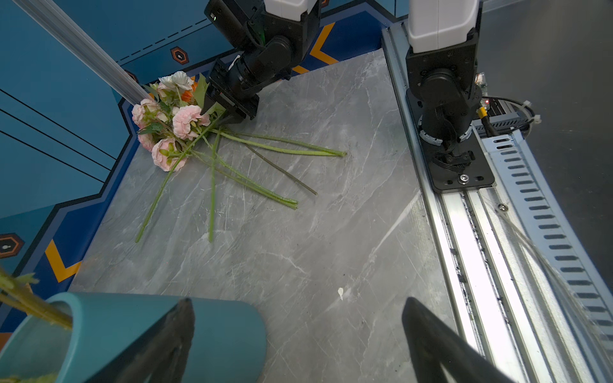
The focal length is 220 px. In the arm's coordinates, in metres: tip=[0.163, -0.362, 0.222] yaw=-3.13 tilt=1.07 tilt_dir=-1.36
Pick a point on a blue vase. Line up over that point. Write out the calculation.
Blue vase: at (43, 349)
Where the gripper would land: (355, 326)
Offset right in the image ≈ -0.189 m
Offset up in the image ≈ -0.014 m
Image right, in the arm's axes = (cos(yaw), sin(yaw)) = (cos(-3.13), sin(-3.13)) = (-1.000, -0.012)
Image up, in the arm's axes = (-sin(yaw), cos(yaw)) = (0.012, -1.000)
Move = offset right × image right + offset up × image up = -0.189 × (-1.000, -0.012) + (-0.014) × (0.012, -1.000) = (0.189, 0.016) m
Target = tip + move = (0.163, -0.362) + (0.189, 0.016) = (0.352, -0.346) m
Length of the move = √(0.189² + 0.016²) = 0.190 m
Already lined up (within 0.02 m)? 0.190 ≥ 0.02, so no
